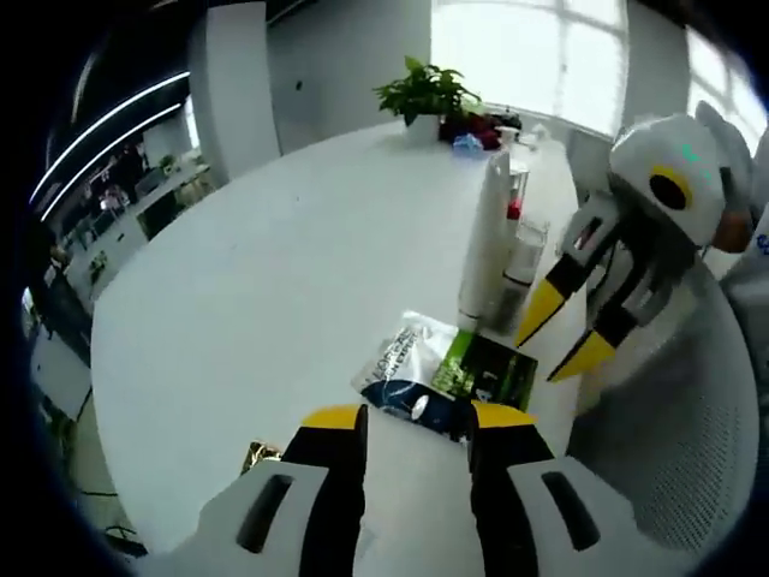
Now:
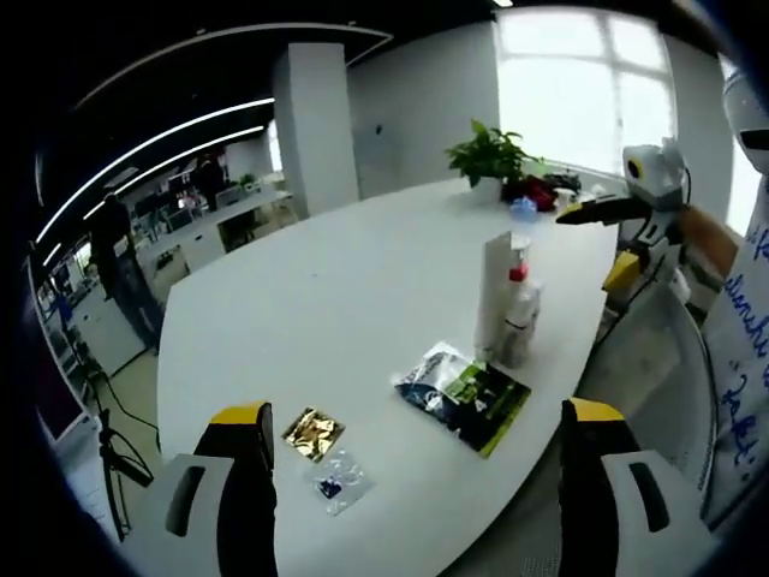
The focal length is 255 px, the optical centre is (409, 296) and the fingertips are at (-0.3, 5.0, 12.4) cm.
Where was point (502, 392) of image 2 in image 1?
[505, 371]
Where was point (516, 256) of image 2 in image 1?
[510, 185]
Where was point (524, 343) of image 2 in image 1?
[524, 302]
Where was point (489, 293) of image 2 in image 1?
[485, 236]
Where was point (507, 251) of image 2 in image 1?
[506, 177]
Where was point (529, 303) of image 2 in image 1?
[535, 249]
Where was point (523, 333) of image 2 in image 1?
[527, 291]
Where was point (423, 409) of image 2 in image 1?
[409, 418]
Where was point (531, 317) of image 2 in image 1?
[535, 269]
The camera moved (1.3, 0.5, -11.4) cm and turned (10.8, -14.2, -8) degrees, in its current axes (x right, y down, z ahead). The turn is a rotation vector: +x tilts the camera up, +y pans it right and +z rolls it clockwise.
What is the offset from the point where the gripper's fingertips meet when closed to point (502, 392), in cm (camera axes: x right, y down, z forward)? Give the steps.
Match in image 1: (505, 371)
Lens distortion: small
Corrected for the turn = (505, 371) rotated by (-10.8, 14.2, 8) degrees = (581, 464)
Parallax in x = 581 - 502 = 79 px
Pixels from centre = 581 - 409 = 172 px
Depth = (focal length × move right - pixels from centre × move ahead) / parallax = (255 × 1.3 - 172 × (-11.4)) / 79 = (331.5 - (-1960.8)) / 79 = 2292.3 / 79 = 29.0 cm
Right of the camera ≈ 11.7 cm
Down from the camera ≈ 12.0 cm
From the fingertips = (right, down, depth) - fingertips = (11.7, 12.0, 29.0) - (-0.3, 5.0, 12.4) = (12.0, 7.0, 16.6) cm
If I closed now, would that point be between the fingertips? no
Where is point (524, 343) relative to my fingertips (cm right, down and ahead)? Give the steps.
Match in image 1: (524, 302)
Lens distortion: small
Corrected for the turn = (524, 302) rotated by (-10.8, 14.2, 8) degrees = (611, 381)
Parallax in x = 611 - 524 = 87 px
Pixels from centre = 611 - 409 = 202 px
Depth = (focal length × move right - pixels from centre × move ahead) / parallax = (255 × 1.3 - 202 × (-11.4)) / 87 = (331.5 - (-2302.8)) / 87 = 2634.3 / 87 = 30.3 cm
Right of the camera ≈ 14.8 cm
Down from the camera ≈ 6.0 cm
From the fingertips = (right, down, depth) - fingertips = (14.8, 6.0, 30.3) - (-0.3, 5.0, 12.4) = (15.1, 1.0, 17.9) cm
If I closed now, would that point be between the fingertips? no
